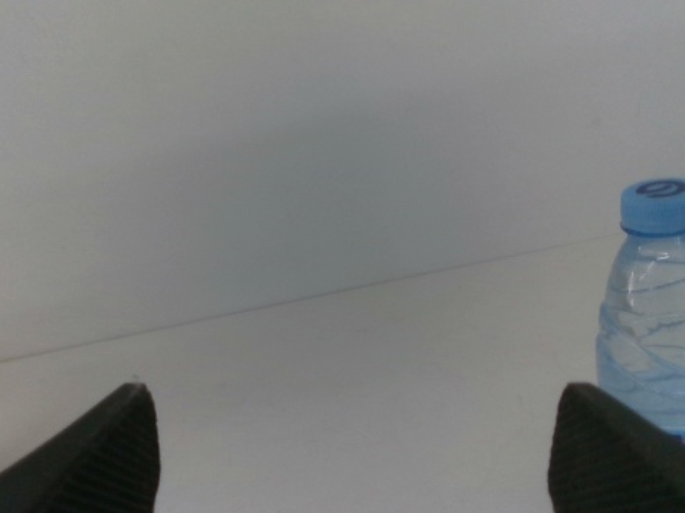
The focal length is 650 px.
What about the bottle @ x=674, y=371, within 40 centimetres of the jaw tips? yes
